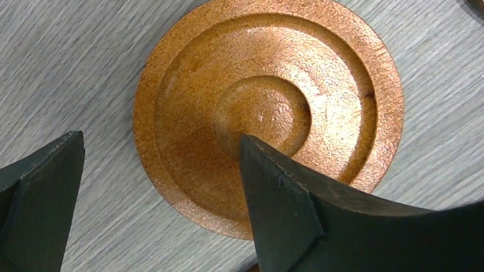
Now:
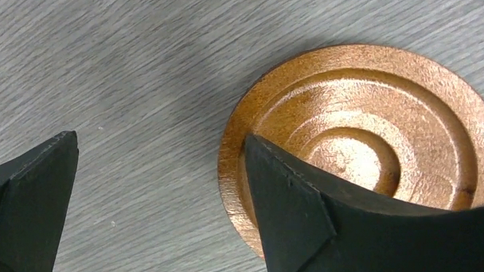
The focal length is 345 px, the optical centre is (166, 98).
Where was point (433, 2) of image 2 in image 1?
out of view
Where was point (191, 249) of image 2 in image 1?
hidden
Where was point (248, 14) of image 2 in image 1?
out of view
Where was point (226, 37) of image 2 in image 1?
out of view
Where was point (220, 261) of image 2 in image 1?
hidden
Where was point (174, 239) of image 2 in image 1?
hidden
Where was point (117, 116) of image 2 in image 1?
out of view
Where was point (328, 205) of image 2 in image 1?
on the gripper
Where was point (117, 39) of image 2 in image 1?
out of view
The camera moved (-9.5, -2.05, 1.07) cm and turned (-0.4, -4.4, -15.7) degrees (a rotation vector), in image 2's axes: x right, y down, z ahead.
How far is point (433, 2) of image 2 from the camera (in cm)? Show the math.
In image 1: out of view, so can't triangulate
Depth ≈ 13.3 cm
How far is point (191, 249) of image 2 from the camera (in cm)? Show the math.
In image 1: hidden, so can't triangulate
Depth ≈ 17.8 cm
